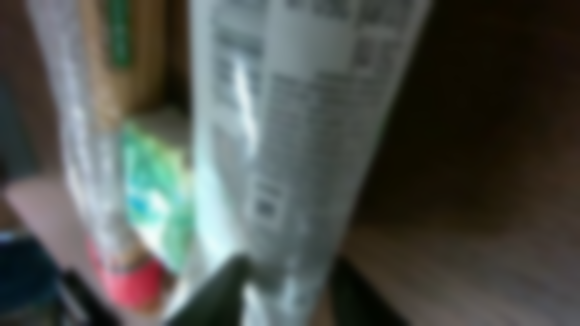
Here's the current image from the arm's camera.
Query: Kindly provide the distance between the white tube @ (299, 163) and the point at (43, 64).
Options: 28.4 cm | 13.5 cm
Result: 28.4 cm
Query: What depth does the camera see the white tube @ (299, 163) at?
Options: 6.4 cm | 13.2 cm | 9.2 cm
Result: 6.4 cm
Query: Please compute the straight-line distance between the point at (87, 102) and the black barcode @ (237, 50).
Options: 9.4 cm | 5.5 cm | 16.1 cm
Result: 9.4 cm
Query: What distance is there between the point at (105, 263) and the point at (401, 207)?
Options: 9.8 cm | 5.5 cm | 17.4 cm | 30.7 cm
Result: 17.4 cm
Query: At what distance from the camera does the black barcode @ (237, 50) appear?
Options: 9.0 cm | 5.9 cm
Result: 5.9 cm
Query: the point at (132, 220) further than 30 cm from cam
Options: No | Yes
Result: No
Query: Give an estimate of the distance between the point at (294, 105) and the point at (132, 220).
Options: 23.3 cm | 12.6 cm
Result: 12.6 cm
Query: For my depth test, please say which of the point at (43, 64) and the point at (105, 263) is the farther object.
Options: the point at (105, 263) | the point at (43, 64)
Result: the point at (43, 64)
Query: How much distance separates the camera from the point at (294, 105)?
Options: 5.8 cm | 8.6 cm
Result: 5.8 cm
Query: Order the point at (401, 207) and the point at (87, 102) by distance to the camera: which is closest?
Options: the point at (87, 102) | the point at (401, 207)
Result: the point at (401, 207)
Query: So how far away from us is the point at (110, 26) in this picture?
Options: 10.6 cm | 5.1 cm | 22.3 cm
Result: 10.6 cm
